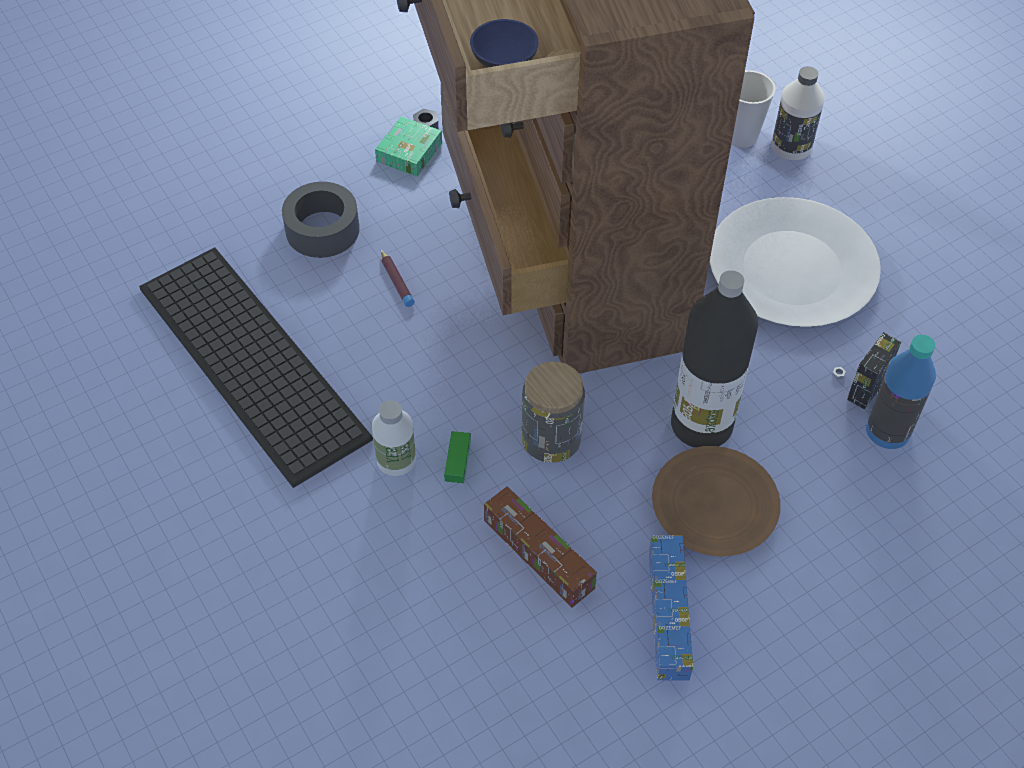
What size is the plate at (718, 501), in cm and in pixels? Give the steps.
True size ≈ 17.0 cm
Endpoints: (652, 501), (779, 501)
Apparent size = 779 - 652 = 127 px
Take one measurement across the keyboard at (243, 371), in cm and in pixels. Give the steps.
True size ≈ 12.8 cm
Endpoints: (219, 391), (289, 337)
Apparent size = sqrt((289 - 219)^2 + (391 - 337)^2) = 88 px
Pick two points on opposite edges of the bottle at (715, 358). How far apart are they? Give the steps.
True size ≈ 8.5 cm
Endpoints: (682, 352), (748, 365)
Apparent size = sqrt((748 - 682)^2 + (365 - 352)^2) = 67 px
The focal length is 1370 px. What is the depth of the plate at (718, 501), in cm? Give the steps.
Depth = focal length * true size / apparent size = 1370 * 17.0 / 127 = 183.4 cm
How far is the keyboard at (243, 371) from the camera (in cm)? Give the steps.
Depth = focal length * true size / apparent size = 1370 * 12.8 / 88 = 199.3 cm
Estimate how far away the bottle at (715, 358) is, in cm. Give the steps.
Depth = focal length * true size / apparent size = 1370 * 8.5 / 67 = 173.8 cm
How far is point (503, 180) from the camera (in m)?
2.008
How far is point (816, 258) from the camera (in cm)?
209.9
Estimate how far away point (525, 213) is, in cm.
197.0
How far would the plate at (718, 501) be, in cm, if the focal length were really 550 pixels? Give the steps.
Depth = focal length * true size / apparent size = 550 * 17.0 / 127 = 73.6 cm
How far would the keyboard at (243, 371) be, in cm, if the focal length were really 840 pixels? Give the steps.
Depth = focal length * true size / apparent size = 840 * 12.8 / 88 = 122.2 cm
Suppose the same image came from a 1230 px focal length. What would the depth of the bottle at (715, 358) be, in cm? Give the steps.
Depth = focal length * true size / apparent size = 1230 * 8.5 / 67 = 156.0 cm
